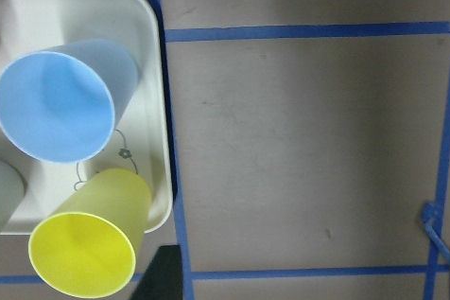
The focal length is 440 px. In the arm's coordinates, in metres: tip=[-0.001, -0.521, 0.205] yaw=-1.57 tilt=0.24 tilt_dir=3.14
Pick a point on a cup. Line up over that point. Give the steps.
Cup: at (85, 246)
Spot straight below the gripper: (299, 74)
Gap right in the picture ≈ -0.173 m
Gap up in the picture ≈ -0.127 m
Picture right, in the arm's axes = (cos(yaw), sin(yaw)) = (cos(-1.57), sin(-1.57)) = (0.001, -1.000)
Picture up, in the arm's axes = (-sin(yaw), cos(yaw)) = (1.000, 0.001)
Move = gap right × picture right + gap up × picture up = -0.173 × (0.001, -1.000) + (-0.127) × (1.000, 0.001) = (-0.127, 0.173) m
Target = tip + move = (-0.001, -0.521) + (-0.127, 0.173) = (-0.128, -0.348) m
Length of the move = √((-0.127)² + 0.173²) = 0.215 m
Already lined up (within 0.02 m)? 0.215 ≥ 0.02, so no
